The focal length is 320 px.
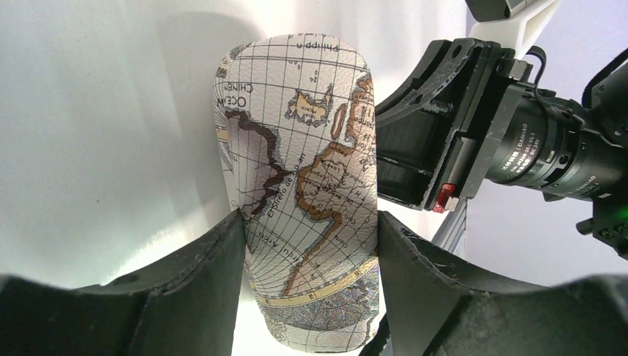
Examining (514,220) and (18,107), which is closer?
(18,107)

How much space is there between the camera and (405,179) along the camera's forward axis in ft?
0.668

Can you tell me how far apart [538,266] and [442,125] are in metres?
0.702

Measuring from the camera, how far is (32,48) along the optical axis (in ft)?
0.328

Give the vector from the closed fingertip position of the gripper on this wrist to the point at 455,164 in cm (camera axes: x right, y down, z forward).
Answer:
(8.3, -2.7, 3.5)

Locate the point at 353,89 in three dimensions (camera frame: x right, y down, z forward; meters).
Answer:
(0.014, -0.034, 0.119)

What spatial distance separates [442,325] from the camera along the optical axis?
0.071 metres

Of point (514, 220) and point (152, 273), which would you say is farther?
point (514, 220)

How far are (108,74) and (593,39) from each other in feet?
2.343

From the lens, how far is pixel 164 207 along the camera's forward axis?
14.1 cm

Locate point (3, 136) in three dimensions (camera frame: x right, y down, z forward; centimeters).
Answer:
(-9.5, -1.3, 9.6)

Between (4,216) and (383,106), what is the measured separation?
0.189 m

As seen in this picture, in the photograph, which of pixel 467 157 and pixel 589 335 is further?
pixel 467 157

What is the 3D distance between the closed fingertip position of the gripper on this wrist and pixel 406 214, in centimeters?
29.3

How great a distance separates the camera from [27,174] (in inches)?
4.00

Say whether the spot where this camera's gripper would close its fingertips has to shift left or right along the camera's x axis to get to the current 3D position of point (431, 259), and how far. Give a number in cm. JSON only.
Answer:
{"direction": "right", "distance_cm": 3.4}

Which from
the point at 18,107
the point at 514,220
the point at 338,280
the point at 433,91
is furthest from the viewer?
the point at 514,220

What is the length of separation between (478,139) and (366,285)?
0.105m

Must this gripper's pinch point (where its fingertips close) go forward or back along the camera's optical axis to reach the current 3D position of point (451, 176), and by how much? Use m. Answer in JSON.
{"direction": "forward", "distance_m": 0.038}

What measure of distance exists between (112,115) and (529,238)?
2.655 feet

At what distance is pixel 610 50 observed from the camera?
52.7 cm

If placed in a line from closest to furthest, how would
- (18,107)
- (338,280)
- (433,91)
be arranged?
(18,107) < (338,280) < (433,91)

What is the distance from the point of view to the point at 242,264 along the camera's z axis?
13.3 cm

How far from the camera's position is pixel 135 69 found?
12.5 centimetres

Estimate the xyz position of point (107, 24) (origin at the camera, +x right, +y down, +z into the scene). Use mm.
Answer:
(-77, -57, 116)

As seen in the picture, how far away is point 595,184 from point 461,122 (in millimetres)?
105

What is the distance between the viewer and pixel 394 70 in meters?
0.337
